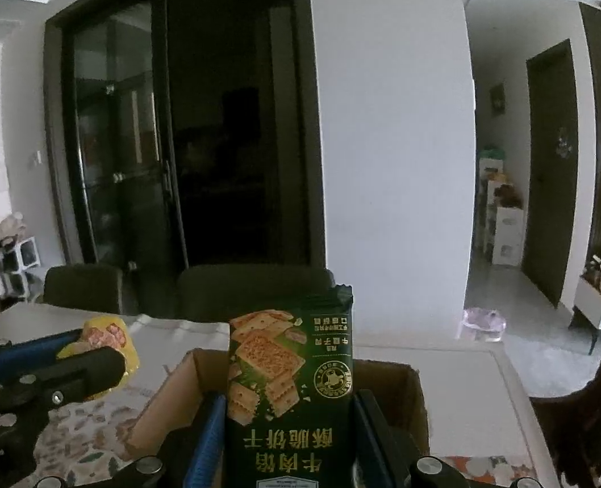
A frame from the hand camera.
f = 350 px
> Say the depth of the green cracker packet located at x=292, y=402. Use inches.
4
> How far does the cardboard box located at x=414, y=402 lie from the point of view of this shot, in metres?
0.27
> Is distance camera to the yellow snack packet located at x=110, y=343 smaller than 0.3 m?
Yep.
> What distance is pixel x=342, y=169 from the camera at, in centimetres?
133
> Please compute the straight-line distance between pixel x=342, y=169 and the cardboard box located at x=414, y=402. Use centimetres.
114
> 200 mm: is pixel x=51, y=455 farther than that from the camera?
Yep.
